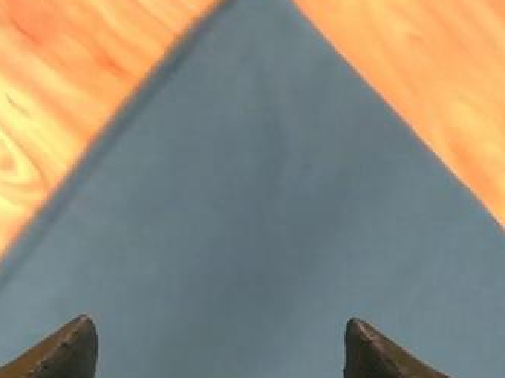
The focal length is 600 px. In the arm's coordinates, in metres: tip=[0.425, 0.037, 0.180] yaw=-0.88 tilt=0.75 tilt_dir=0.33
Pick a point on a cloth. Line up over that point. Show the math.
Cloth: pixel (254, 207)
Where the gripper would land: (123, 242)
Gap right in the picture: about 0.069 m
Gap up in the picture: about 0.016 m
Picture right, in the arm's axes = (cos(yaw), sin(yaw)) = (cos(-0.88), sin(-0.88)) = (0.637, -0.771)
Picture up, in the arm's axes = (-sin(yaw), cos(yaw)) = (0.771, 0.637)
Move = gap right * picture right + gap up * picture up = 0.069 * (0.637, -0.771) + 0.016 * (0.771, 0.637) = (0.056, -0.043) m
Target = tip + move = (0.425, 0.037) + (0.056, -0.043) = (0.481, -0.006) m
Distance to move = sqrt(0.056^2 + (-0.043)^2) = 0.071 m
Lined up to begin with (within 0.02 m)? 0.071 >= 0.02, so no
